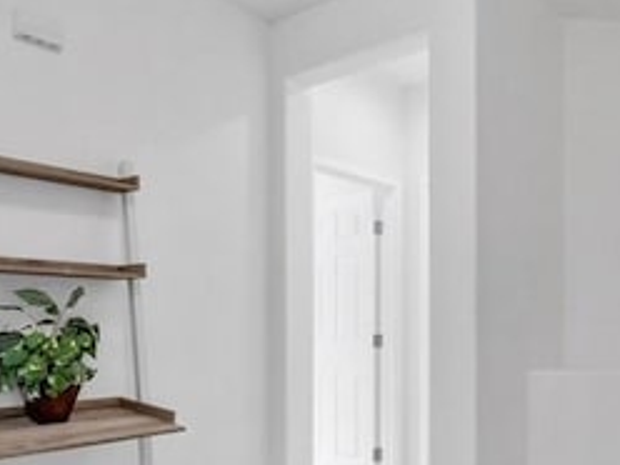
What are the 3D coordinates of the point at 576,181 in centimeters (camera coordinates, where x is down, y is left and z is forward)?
(-25, -135, 350)

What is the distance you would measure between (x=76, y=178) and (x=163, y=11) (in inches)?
38.4

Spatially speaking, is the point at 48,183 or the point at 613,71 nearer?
the point at 48,183

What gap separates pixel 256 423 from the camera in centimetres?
345

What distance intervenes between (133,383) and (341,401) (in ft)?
6.53

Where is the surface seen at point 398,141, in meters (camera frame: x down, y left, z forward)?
(-0.58, -0.60, 4.69)

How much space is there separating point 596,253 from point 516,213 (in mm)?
653

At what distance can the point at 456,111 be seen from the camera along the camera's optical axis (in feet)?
9.71

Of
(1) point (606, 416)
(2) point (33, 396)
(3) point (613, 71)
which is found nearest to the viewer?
(2) point (33, 396)

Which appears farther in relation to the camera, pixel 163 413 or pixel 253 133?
pixel 253 133

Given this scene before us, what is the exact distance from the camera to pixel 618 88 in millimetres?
3594

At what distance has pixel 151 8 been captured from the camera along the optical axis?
328 centimetres

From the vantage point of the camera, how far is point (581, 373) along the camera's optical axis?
10.1ft

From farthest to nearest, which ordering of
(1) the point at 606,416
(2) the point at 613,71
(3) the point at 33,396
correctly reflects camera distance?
(2) the point at 613,71 > (1) the point at 606,416 > (3) the point at 33,396

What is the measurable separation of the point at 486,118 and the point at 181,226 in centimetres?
143

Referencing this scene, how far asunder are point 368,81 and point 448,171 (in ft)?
5.49

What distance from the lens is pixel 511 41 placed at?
317 cm

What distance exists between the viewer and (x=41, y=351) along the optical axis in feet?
8.00

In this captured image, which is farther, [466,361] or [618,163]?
[618,163]

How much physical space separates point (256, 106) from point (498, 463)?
212cm

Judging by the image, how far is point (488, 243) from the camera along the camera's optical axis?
2906mm

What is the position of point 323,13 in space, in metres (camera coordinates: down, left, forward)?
(-1.03, -0.08, 3.55)

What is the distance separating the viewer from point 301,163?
372 cm
